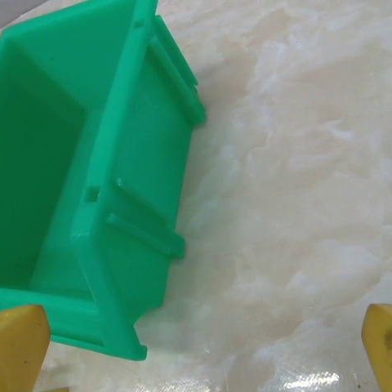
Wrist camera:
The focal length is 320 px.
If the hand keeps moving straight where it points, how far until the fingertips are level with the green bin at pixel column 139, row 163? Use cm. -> 7.3
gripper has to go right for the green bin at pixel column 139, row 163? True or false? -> False
